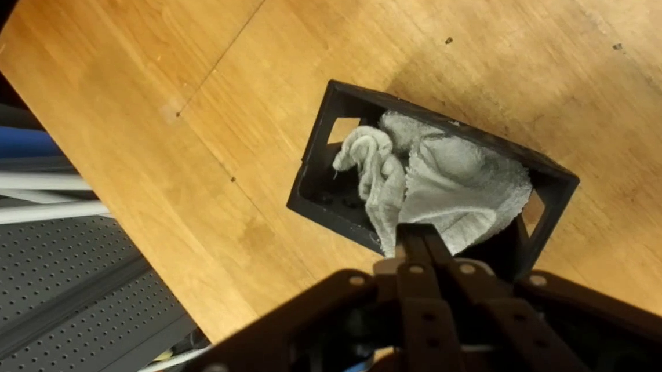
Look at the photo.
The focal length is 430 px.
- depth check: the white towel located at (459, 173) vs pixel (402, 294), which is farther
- When the white towel located at (459, 173) and pixel (402, 294) are compared by camera distance, the farther is the white towel located at (459, 173).
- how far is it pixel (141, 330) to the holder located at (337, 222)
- A string stretched from pixel (141, 330) to the holder located at (337, 222) would measure 39.5 inches.
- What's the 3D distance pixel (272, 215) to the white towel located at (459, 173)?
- The white towel located at (459, 173) lies at a distance from pixel (272, 215) of about 8.5 inches.
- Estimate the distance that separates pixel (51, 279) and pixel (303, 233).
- Between pixel (51, 279) and pixel (303, 233), the distance is 32.9 inches.
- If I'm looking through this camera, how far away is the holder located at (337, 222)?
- The estimated depth of the holder located at (337, 222) from the camera is 9.6 inches.
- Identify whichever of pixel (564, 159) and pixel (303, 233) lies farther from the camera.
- When pixel (564, 159) and pixel (303, 233) are compared by camera distance, the farther is pixel (303, 233).
